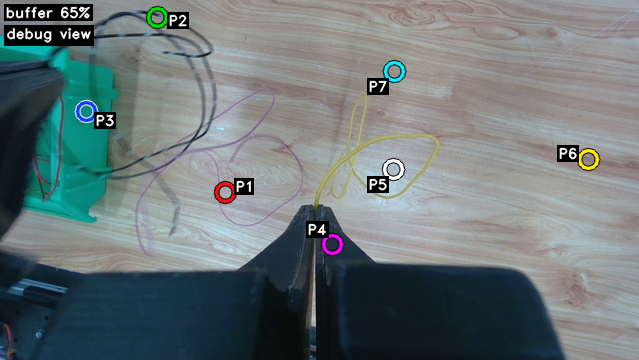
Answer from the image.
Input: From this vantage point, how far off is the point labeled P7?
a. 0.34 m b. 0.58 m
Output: a
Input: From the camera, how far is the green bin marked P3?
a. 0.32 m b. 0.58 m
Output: a
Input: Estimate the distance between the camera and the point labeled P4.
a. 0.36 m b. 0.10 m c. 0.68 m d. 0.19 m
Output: b
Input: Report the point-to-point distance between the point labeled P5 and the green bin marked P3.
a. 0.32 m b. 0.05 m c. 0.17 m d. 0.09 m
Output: a
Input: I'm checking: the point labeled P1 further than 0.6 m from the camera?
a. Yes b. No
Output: b
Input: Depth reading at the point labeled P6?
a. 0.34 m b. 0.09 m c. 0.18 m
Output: a
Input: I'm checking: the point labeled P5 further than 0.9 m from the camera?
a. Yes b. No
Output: b
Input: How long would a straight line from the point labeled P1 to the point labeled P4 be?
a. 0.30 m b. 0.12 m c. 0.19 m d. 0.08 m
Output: a
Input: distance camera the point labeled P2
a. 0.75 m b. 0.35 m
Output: b
